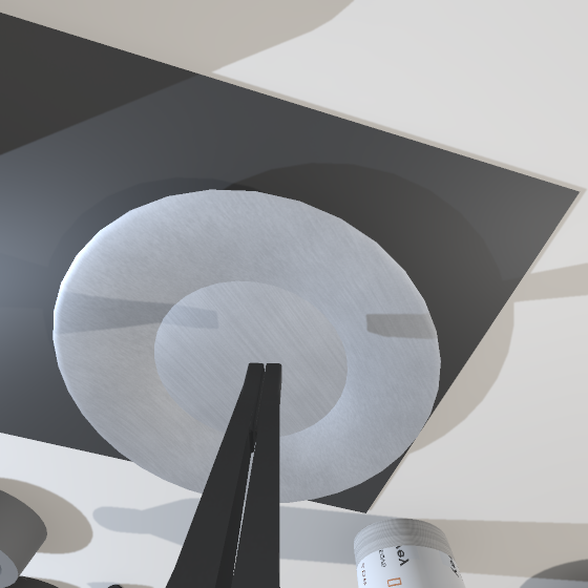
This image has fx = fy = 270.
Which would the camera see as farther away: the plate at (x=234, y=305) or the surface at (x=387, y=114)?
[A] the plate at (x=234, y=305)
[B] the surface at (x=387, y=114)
[A]
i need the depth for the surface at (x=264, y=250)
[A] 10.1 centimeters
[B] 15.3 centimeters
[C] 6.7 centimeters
[A]
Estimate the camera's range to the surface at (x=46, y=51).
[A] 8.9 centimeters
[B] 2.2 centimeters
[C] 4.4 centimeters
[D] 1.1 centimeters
[A]
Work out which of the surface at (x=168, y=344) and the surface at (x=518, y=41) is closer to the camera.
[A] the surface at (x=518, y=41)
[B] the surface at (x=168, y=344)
[A]
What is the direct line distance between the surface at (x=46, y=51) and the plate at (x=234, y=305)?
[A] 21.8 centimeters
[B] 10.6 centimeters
[B]
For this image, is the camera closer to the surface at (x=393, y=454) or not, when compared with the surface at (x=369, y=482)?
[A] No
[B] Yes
[B]
